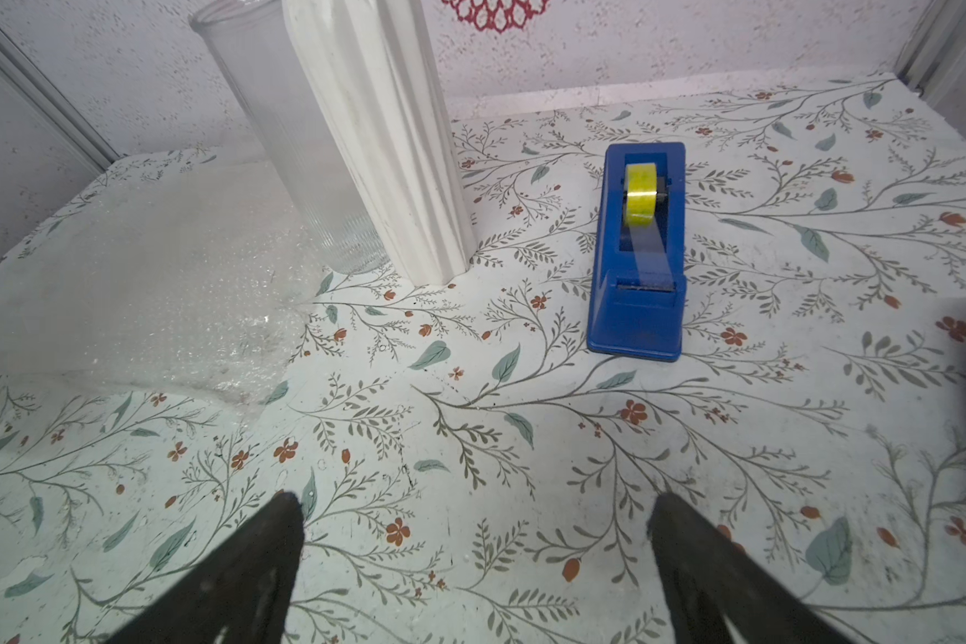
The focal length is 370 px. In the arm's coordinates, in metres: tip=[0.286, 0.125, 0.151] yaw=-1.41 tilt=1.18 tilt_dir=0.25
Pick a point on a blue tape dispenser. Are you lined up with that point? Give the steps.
Blue tape dispenser: pixel (639, 280)
Spot straight below the gripper: (534, 585)
Error right in the image ≈ 0.081 m
Error up in the image ≈ 0.131 m
Image right, in the arm's axes = (cos(yaw), sin(yaw)) = (cos(-1.41), sin(-1.41)) = (0.160, -0.987)
Image up, in the arm's axes = (-sin(yaw), cos(yaw)) = (0.987, 0.160)
Move = error right × image right + error up × image up = 0.081 × (0.160, -0.987) + 0.131 × (0.987, 0.160) = (0.142, -0.059) m
Goal = tip + move = (0.286, 0.125) + (0.142, -0.059) = (0.428, 0.066) m
Distance to move = √(0.142² + (-0.059)²) = 0.154 m
Lined up (within 0.02 m)? 0.154 ≥ 0.02, so no
